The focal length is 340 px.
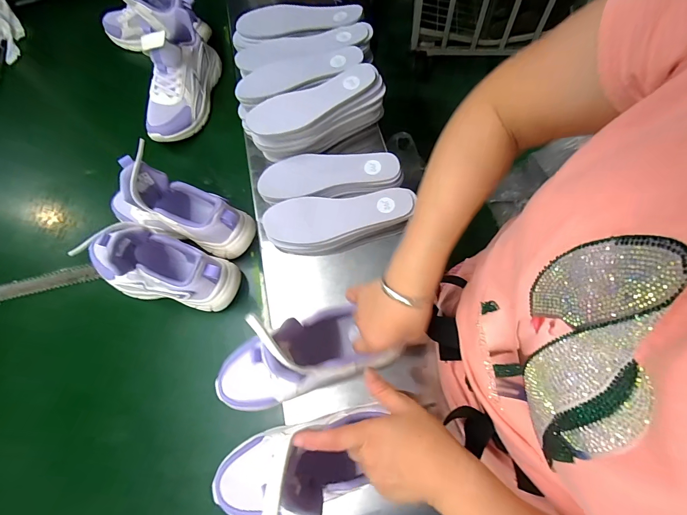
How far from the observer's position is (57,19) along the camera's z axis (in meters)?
0.84

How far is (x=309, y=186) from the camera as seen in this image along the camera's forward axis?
20.58 inches

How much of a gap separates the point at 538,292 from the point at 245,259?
441 mm

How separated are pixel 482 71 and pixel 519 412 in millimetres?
1634

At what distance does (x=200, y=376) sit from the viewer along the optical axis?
486 mm

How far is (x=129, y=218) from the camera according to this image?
543mm

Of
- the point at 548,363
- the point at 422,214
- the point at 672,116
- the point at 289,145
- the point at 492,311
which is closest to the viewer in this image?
the point at 672,116

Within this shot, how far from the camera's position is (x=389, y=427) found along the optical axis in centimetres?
28.8

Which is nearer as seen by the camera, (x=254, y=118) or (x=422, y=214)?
(x=422, y=214)

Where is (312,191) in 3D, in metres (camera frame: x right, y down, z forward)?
(-0.047, -0.102, 0.523)

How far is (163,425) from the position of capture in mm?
467

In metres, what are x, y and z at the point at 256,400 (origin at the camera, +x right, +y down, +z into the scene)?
(-0.104, 0.171, 0.405)

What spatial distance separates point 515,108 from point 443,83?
1.50 m

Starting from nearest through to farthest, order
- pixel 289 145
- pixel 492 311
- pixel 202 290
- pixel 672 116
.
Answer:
pixel 672 116 < pixel 492 311 < pixel 202 290 < pixel 289 145

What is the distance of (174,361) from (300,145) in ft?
1.25

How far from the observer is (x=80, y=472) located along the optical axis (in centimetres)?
45.3

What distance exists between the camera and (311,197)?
0.52 metres

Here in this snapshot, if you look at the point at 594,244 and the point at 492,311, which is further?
the point at 492,311

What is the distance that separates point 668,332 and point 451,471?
188 mm

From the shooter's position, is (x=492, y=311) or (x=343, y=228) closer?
(x=492, y=311)

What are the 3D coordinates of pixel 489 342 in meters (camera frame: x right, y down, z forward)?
(0.124, 0.072, 0.287)

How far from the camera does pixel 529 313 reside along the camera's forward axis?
0.720 feet

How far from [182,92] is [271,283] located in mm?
406
